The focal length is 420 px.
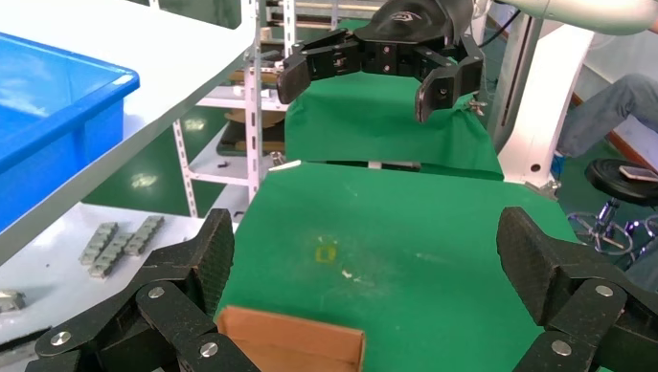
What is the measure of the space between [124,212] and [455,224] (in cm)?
71.3

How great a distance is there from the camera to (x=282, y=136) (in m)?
1.790

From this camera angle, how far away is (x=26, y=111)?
393mm

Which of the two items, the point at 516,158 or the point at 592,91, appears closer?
the point at 516,158

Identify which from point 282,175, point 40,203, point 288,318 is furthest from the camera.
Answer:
point 282,175

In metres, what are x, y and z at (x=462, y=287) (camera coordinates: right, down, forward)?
(0.208, 0.159, 0.645)

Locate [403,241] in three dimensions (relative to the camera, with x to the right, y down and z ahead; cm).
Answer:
(13.2, 9.8, 73.2)

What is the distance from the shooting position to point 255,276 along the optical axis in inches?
25.45

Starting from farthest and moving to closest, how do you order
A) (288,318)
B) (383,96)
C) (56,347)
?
1. (383,96)
2. (288,318)
3. (56,347)

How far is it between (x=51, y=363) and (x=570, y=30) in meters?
1.924

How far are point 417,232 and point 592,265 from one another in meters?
0.645

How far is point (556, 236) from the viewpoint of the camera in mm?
753

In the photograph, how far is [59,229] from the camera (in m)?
0.863

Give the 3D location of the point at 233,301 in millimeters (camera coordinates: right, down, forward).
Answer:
(-139, 169, 604)

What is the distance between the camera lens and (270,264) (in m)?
0.672

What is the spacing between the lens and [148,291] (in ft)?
0.352

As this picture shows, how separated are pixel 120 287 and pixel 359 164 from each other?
93.3 centimetres

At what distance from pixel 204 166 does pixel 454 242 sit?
4.356 feet

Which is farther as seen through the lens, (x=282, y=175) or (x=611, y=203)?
(x=611, y=203)

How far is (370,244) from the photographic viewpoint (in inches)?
28.44

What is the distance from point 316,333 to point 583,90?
395.4 centimetres

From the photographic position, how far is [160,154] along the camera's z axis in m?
2.542

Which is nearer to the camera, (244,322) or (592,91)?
(244,322)
